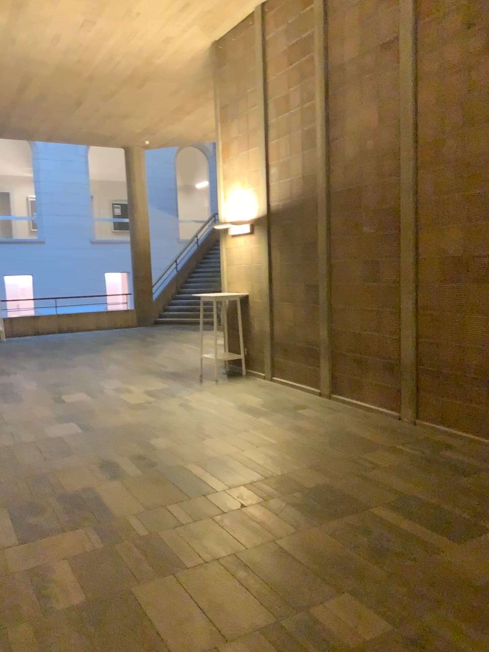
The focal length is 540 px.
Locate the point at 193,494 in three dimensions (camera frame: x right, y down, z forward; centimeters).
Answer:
(-34, 119, 368)

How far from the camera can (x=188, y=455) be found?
440 cm

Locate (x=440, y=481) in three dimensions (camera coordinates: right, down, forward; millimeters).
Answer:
(1372, 1130, 3771)

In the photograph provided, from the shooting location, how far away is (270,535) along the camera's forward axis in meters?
3.10

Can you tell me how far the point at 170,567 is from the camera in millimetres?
2777

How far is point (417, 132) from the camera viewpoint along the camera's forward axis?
16.0 feet

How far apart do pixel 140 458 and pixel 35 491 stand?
85cm

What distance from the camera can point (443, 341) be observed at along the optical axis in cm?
474

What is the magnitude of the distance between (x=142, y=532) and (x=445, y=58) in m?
4.33

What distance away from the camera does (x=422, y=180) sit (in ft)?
15.9

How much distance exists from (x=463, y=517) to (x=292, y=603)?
1355 mm

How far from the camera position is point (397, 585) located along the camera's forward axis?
8.43 ft

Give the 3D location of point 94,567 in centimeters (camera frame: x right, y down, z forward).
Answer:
(-77, 128, 279)

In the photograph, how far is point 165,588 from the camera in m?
2.60

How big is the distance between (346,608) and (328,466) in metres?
1.72

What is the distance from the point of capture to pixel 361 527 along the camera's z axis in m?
3.15
